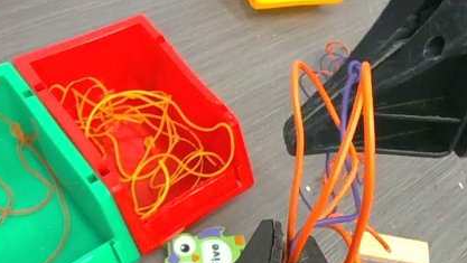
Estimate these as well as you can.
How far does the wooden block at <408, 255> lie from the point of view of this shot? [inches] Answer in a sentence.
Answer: In this image, the depth of the wooden block at <408, 255> is roughly 18.6 in.
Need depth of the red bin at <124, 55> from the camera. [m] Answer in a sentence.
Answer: In this image, the depth of the red bin at <124, 55> is roughly 0.448 m.
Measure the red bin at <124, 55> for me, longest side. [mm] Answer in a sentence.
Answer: Based on the photo, the length of the red bin at <124, 55> is estimated at 184 mm.
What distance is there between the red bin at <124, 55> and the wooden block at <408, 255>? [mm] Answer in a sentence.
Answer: As the crow flies, the red bin at <124, 55> to the wooden block at <408, 255> is 330 mm.
